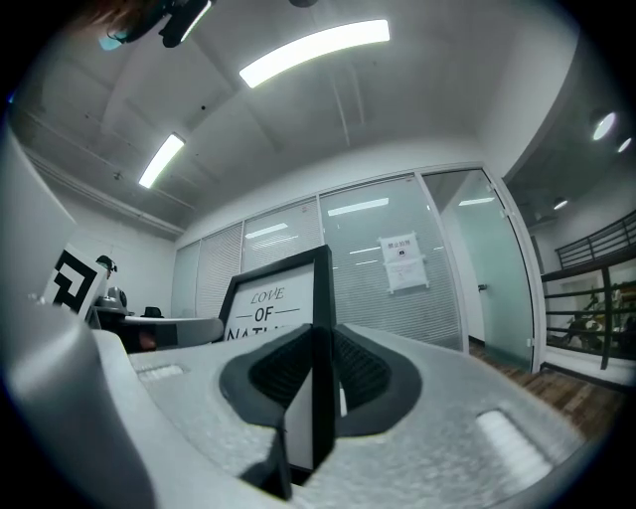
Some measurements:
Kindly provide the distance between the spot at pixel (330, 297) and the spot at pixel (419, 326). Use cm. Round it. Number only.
138
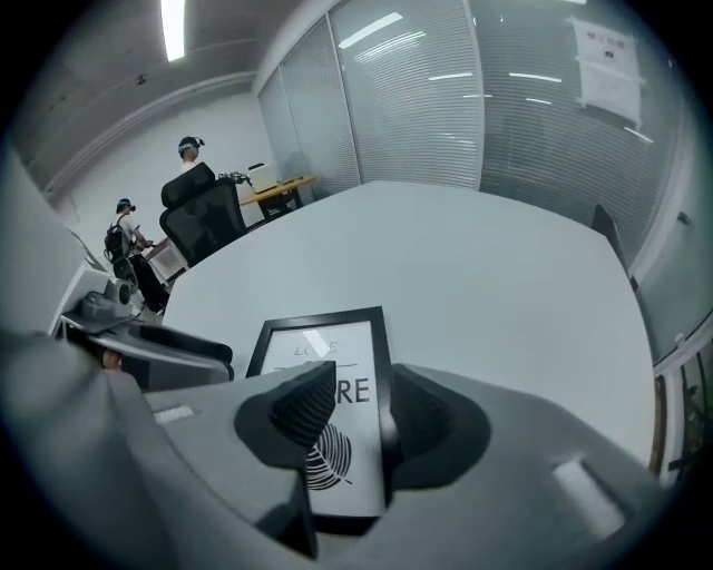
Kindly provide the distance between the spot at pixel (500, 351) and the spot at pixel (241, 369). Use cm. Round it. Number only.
30
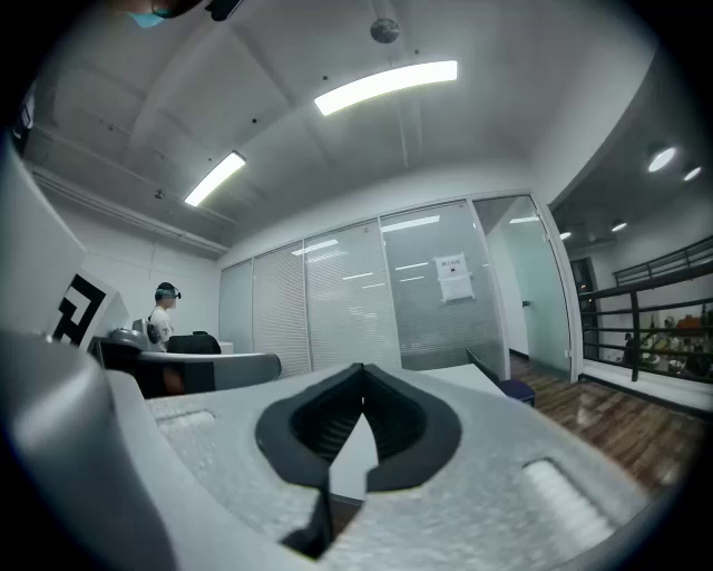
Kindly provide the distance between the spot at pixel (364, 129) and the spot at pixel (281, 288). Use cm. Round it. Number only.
264
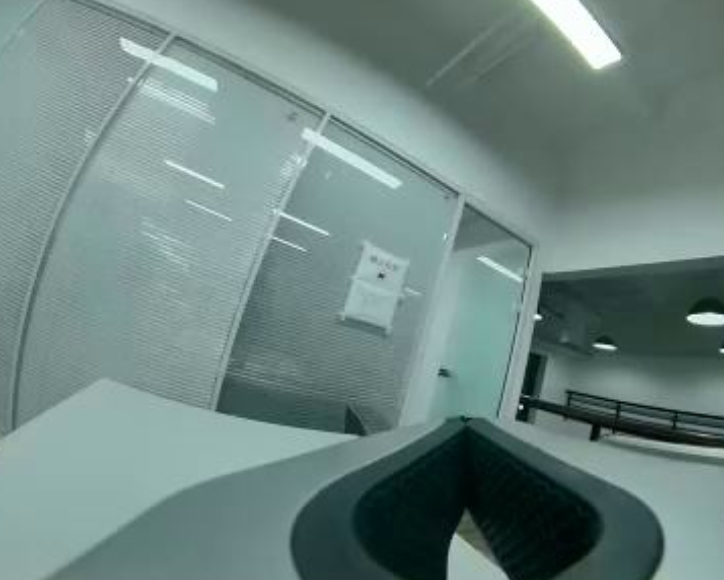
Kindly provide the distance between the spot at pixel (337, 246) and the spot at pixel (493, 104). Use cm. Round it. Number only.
206
